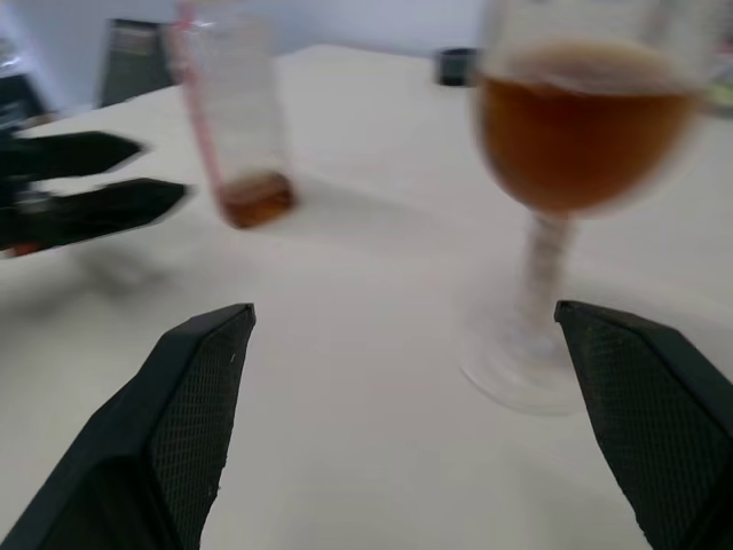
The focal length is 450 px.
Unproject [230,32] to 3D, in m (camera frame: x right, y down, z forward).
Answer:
(-0.079, -0.149, 0.274)

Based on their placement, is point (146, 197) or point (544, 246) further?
point (146, 197)

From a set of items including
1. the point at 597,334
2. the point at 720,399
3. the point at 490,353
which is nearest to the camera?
the point at 720,399

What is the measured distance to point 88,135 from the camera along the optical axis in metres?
0.279

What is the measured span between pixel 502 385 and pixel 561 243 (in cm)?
6.7

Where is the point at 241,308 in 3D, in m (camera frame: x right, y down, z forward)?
(-0.025, 0.007, 0.095)

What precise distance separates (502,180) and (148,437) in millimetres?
142

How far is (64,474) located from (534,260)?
0.178m

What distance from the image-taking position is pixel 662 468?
0.068 meters

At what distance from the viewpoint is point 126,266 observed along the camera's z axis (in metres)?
0.299

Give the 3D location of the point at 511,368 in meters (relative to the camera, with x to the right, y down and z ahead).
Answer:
(0.070, 0.042, 0.207)

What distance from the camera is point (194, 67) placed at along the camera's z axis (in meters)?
0.272

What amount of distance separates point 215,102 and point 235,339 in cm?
24.1

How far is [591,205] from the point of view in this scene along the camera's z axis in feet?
0.491

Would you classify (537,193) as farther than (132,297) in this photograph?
No

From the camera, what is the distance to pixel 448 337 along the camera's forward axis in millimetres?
225

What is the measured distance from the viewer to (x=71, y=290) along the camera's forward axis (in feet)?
0.927

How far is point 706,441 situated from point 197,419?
0.237 feet

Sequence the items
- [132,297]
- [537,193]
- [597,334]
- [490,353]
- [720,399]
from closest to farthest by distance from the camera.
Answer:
[720,399]
[597,334]
[537,193]
[490,353]
[132,297]

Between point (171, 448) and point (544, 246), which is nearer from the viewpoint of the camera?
point (171, 448)

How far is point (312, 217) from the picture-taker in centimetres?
33.6

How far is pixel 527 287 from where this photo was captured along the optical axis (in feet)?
0.673
